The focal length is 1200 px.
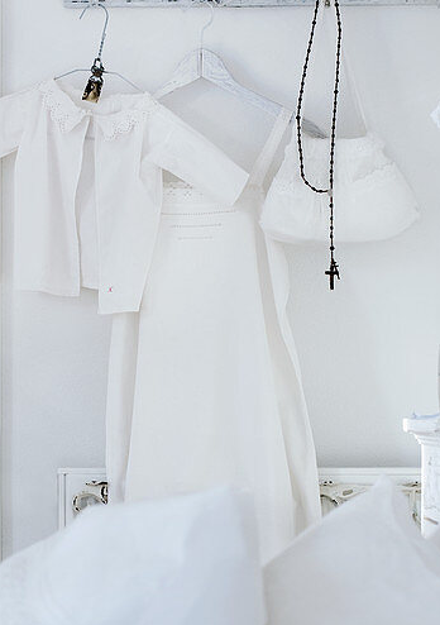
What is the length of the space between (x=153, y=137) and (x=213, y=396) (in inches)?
21.8

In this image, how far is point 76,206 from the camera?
2.54 metres

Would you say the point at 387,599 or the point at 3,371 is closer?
the point at 387,599

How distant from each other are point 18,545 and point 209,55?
3.67ft

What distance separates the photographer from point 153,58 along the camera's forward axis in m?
2.59

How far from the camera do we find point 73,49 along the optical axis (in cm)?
258

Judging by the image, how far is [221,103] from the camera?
2.60 meters

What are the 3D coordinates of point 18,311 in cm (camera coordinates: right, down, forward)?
(-43, 0, 256)

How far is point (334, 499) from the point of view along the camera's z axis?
2512 mm

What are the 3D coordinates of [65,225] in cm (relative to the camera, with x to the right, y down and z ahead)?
(-33, -18, 251)

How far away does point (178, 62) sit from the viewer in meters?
2.59

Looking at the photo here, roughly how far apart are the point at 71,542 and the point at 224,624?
4.2 inches

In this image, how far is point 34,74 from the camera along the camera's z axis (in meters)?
2.57

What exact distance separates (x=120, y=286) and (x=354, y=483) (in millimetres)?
639

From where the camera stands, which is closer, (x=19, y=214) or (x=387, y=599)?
(x=387, y=599)

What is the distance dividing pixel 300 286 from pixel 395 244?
223 mm

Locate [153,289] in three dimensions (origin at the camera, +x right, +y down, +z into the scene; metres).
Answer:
(-0.14, -0.05, 2.49)

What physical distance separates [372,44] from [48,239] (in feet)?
2.67

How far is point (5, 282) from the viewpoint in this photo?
8.41ft

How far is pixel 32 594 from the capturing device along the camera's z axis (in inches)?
26.7

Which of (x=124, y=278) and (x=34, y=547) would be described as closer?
(x=34, y=547)
